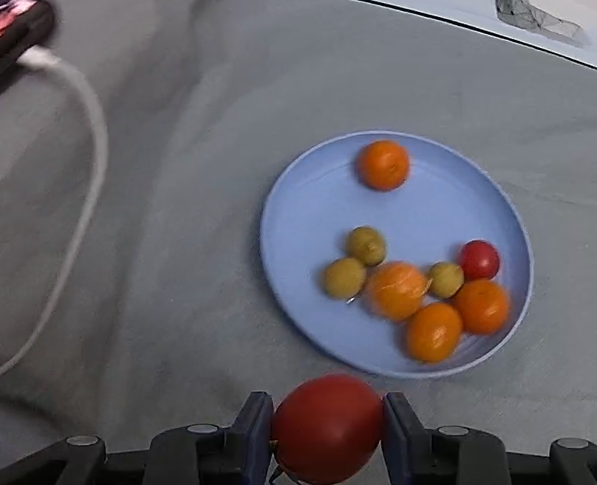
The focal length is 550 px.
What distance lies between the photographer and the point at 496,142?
0.465 m

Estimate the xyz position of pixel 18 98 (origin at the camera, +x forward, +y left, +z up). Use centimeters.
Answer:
(25.7, 14.8, 7.7)

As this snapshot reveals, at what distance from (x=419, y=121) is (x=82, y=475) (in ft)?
1.432

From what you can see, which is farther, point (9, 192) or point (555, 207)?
point (555, 207)

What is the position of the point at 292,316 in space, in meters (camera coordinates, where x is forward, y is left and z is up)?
(0.341, 0.004, -0.046)

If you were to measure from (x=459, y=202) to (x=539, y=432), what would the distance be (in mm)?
184

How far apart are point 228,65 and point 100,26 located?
182 mm

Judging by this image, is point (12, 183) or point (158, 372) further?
point (158, 372)

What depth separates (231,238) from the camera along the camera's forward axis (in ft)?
1.280

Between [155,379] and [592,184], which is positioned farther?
[592,184]

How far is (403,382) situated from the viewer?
0.345m

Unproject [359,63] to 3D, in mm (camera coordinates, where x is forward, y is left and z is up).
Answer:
(496, -55, 169)

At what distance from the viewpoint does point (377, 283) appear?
35.0 cm

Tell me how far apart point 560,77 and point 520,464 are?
533 millimetres

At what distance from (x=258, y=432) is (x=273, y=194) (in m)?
0.277

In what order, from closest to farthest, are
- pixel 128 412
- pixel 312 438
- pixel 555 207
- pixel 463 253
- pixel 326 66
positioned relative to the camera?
pixel 312 438
pixel 128 412
pixel 463 253
pixel 555 207
pixel 326 66

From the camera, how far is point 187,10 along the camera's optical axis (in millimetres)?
379

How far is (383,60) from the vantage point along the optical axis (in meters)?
0.502

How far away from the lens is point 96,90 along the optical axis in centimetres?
30.1

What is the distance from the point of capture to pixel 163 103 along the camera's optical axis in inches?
15.65

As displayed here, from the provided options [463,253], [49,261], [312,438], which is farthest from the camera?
[463,253]

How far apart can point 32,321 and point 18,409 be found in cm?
5.5

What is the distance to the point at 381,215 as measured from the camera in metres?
0.405
